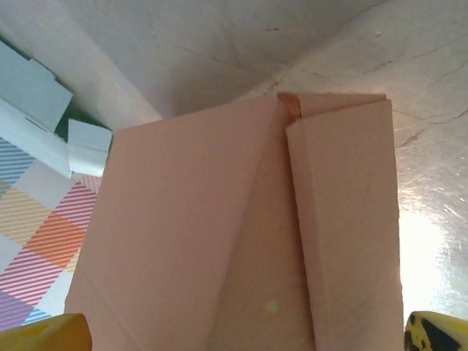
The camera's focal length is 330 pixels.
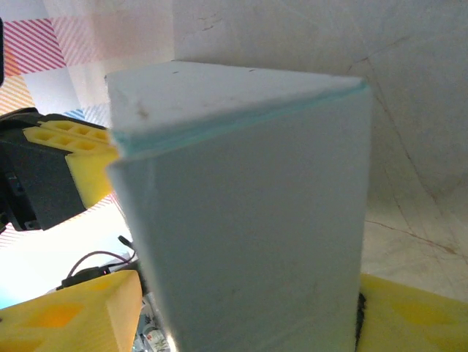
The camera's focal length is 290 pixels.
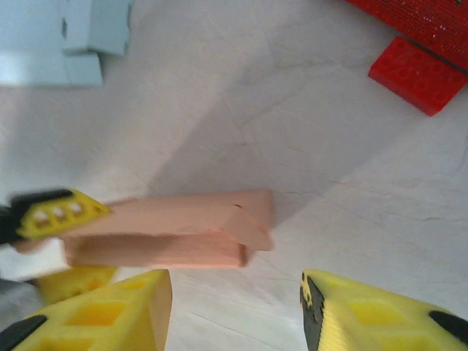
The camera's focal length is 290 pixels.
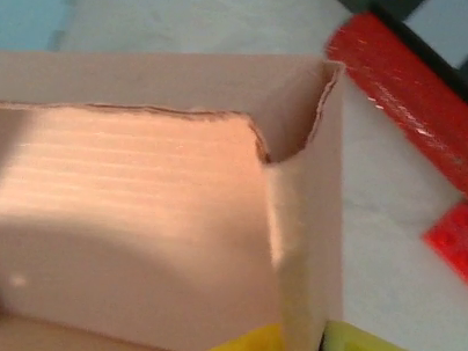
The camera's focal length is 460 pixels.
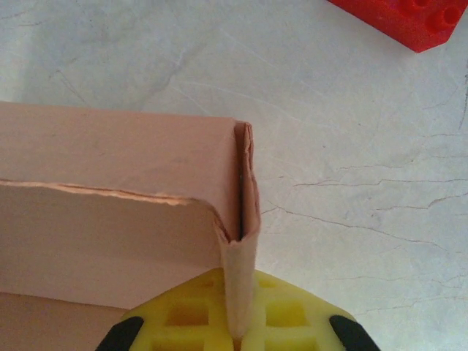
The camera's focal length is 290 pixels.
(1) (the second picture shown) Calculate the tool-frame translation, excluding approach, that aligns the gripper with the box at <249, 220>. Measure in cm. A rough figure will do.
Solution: 0 centimeters to the right and 4 centimeters up should do it.
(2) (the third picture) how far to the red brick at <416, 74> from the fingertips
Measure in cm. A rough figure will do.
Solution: 23 centimeters in a straight line.
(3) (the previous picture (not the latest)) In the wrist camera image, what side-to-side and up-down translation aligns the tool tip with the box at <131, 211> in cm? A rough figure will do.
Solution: The move is 5 centimeters to the left and 0 centimeters up.
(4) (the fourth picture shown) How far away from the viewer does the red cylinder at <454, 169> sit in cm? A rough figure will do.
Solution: 26 centimeters from the camera.
